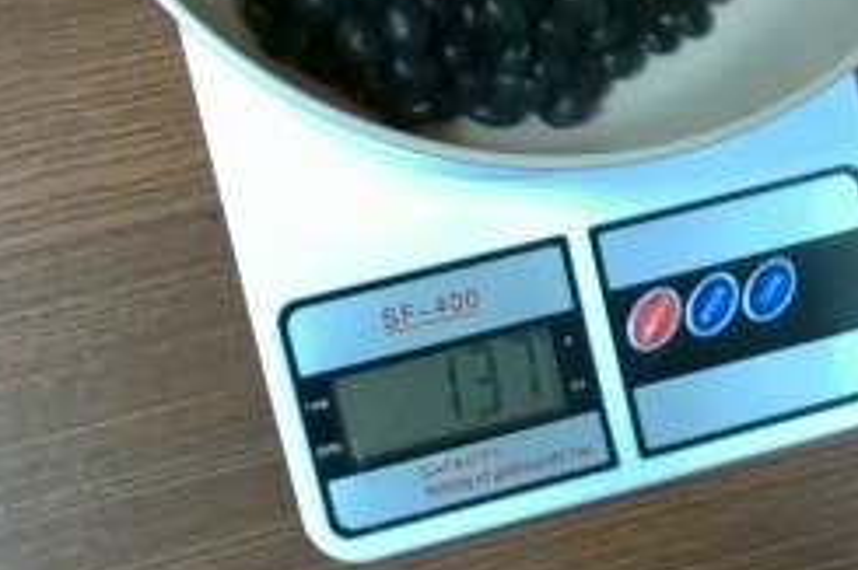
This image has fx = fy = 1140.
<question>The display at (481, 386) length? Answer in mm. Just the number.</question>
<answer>51</answer>
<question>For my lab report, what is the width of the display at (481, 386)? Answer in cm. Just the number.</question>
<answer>2.0</answer>
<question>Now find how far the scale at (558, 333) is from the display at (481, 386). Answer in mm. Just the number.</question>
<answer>21</answer>
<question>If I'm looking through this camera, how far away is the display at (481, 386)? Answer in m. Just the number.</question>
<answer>0.261</answer>
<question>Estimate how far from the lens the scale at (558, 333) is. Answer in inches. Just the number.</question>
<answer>10.3</answer>
